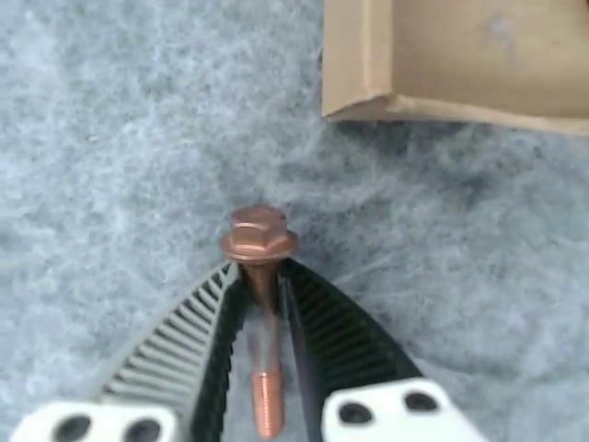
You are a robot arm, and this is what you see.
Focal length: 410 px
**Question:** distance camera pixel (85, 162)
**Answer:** 0.118 m

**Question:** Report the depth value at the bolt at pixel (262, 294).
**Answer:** 0.119 m

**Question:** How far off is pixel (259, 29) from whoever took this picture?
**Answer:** 0.122 m

